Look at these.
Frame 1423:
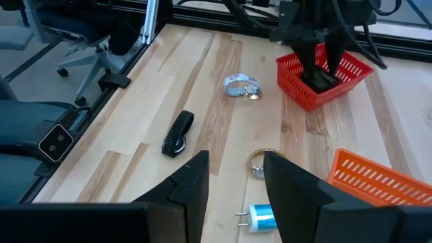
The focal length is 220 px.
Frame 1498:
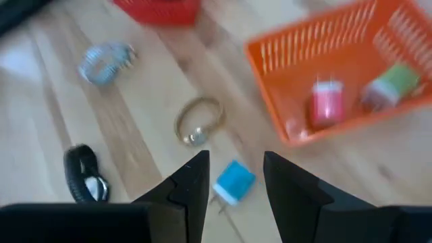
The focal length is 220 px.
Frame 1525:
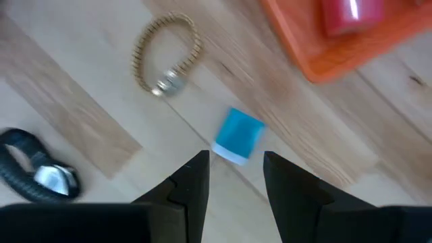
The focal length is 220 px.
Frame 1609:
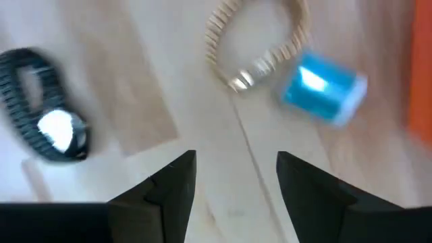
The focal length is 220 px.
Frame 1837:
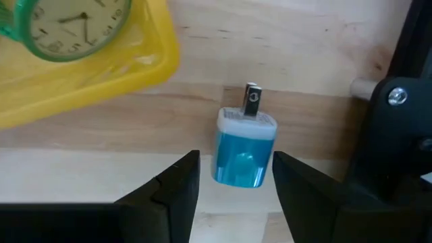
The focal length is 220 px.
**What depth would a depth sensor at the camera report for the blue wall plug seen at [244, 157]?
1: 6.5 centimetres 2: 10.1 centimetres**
2

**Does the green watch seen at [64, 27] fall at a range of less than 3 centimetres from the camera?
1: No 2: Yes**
1

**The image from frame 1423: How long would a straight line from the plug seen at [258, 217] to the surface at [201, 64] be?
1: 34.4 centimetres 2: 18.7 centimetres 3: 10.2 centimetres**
1

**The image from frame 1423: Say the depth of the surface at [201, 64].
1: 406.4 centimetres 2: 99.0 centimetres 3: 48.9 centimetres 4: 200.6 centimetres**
3

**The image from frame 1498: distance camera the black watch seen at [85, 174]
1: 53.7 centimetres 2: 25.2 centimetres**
2

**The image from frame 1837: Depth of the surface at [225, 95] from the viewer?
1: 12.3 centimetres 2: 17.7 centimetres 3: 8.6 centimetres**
1

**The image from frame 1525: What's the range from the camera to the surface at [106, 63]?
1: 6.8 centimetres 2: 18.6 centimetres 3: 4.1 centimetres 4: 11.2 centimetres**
2

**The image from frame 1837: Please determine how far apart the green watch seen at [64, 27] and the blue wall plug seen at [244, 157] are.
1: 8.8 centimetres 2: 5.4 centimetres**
1

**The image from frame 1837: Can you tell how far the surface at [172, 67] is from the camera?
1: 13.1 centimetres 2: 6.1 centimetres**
2

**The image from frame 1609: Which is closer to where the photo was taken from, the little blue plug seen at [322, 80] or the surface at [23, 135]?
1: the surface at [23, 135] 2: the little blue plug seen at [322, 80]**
2

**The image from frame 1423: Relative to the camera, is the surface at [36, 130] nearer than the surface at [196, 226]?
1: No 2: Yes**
1

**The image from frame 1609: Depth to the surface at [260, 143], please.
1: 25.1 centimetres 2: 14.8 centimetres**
2

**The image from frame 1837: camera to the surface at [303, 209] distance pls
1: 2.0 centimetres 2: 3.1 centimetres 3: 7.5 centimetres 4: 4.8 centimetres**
3

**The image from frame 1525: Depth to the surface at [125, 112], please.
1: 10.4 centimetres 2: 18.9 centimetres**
2

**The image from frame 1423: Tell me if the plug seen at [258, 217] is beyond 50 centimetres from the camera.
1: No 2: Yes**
1

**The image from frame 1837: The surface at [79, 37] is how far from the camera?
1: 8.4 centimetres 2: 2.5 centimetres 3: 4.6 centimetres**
1

